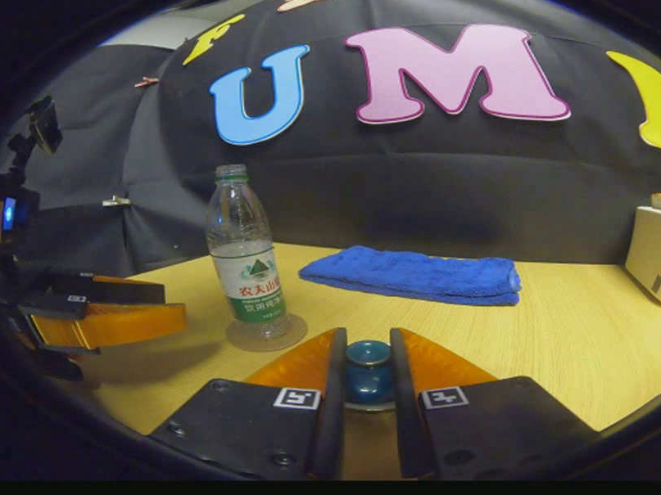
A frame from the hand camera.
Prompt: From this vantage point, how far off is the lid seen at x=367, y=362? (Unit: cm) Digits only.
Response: 11.6

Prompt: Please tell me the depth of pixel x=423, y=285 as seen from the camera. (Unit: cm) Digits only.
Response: 36.6

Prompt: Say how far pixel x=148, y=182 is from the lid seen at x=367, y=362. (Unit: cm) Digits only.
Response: 107.8

